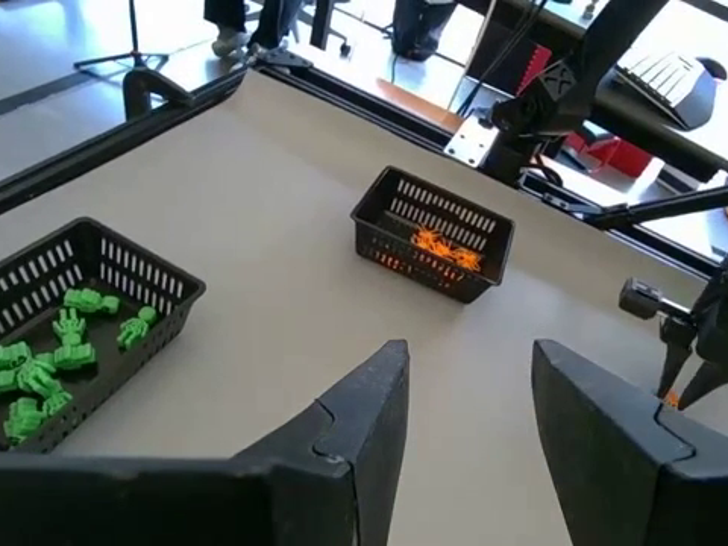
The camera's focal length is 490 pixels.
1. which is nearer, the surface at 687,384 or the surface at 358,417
the surface at 358,417
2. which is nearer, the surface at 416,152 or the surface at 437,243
the surface at 437,243
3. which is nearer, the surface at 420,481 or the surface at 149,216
the surface at 420,481
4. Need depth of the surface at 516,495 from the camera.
35.6 centimetres
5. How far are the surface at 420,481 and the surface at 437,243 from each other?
25.5 centimetres
